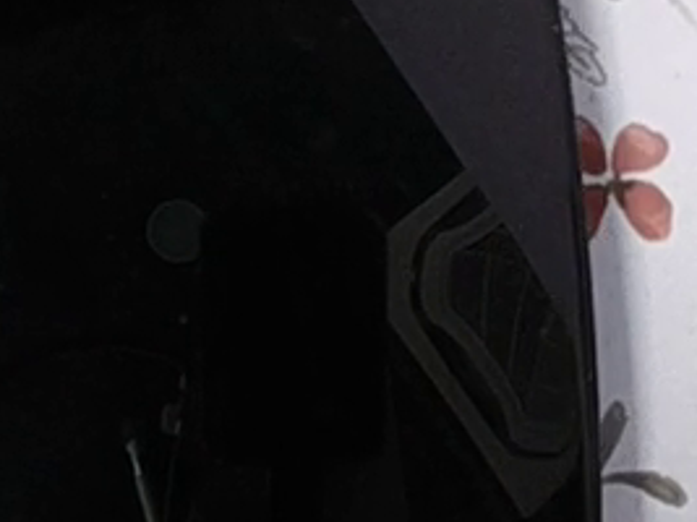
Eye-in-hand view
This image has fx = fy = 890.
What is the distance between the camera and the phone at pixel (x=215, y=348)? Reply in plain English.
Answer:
Estimated at 0.08 m.
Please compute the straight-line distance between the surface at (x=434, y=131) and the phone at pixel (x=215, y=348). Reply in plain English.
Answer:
Best guess: 0.03 m.
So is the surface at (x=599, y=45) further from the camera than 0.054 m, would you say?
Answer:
Yes
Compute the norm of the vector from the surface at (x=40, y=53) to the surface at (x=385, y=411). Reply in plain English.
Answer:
~0.05 m
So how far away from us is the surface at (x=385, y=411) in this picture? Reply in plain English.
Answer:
Maybe 0.08 m.
